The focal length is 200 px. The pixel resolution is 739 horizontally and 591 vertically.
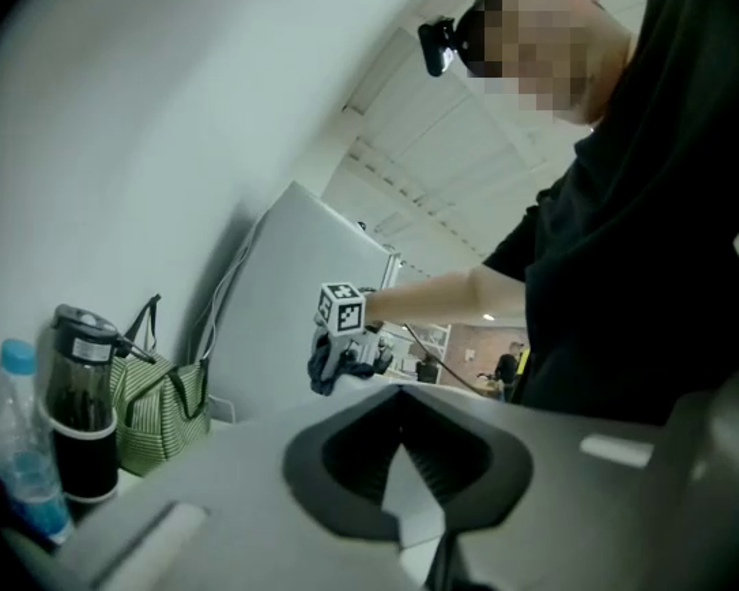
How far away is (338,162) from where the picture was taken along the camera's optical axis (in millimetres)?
1390

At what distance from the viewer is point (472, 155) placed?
1553 millimetres

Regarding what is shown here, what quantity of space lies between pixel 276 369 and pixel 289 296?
0.232 meters

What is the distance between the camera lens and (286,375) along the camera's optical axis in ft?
2.029

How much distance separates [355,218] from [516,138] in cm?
258.1

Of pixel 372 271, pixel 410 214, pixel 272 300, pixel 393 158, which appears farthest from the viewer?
pixel 410 214

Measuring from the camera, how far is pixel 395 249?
3.818 metres

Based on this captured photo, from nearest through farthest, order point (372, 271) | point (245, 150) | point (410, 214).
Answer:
1. point (245, 150)
2. point (372, 271)
3. point (410, 214)

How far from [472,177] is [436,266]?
2181 millimetres

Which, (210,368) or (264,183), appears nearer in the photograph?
(210,368)

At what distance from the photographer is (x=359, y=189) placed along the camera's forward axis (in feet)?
8.355

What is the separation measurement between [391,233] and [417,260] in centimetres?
90.7

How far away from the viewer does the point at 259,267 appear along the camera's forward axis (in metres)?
0.560

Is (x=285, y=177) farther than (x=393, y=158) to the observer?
No

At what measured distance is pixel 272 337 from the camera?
59.4cm

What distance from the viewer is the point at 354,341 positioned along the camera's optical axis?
0.413m

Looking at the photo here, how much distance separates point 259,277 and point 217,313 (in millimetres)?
175

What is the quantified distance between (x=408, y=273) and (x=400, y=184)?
94.19 inches

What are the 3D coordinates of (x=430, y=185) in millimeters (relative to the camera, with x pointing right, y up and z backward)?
(700, 1278, -2115)

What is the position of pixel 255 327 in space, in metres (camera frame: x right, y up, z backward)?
(-0.333, -0.096, -0.562)

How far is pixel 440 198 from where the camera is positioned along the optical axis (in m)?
2.244

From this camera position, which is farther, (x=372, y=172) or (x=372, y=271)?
(x=372, y=172)

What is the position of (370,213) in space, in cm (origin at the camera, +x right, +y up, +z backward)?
(0.9, 126.7, -299.2)
